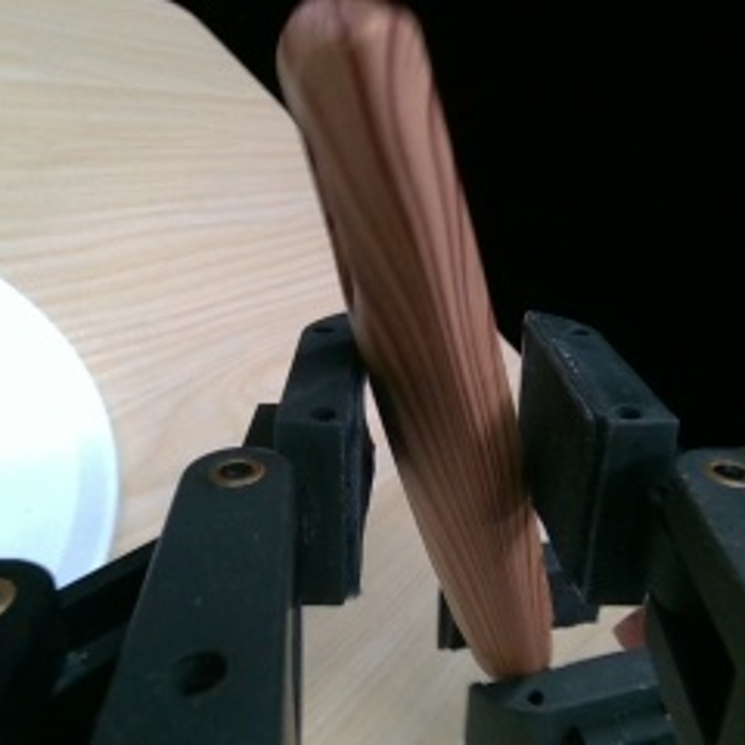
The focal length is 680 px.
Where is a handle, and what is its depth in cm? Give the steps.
Position in the image: (426, 346)
Endpoints: (360, 352), (492, 317)
Size in the image = √((492 - 360)² + (352 - 317)²) = 137 px
Physical size ≈ 1.9 cm
Depth = focal length × physical size / size in the image = 680 × 1.9 / 137 = 9.4 cm
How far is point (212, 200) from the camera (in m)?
0.388
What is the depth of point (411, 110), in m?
0.078
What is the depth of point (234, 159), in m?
0.431
